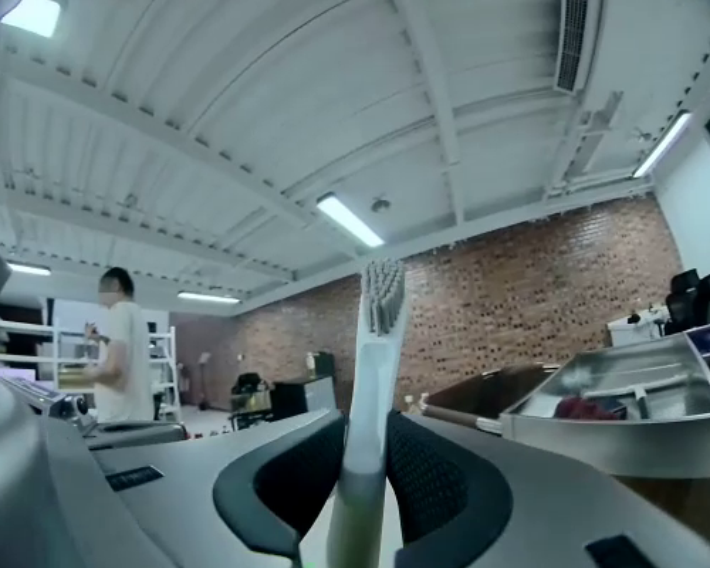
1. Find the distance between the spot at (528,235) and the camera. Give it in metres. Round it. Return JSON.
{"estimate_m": 3.4}
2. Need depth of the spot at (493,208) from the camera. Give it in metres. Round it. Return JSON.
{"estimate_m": 3.8}
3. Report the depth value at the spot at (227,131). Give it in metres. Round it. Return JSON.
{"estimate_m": 1.9}
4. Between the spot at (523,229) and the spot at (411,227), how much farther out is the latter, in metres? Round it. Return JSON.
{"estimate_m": 1.1}
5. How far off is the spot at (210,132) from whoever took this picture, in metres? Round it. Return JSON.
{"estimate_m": 1.9}
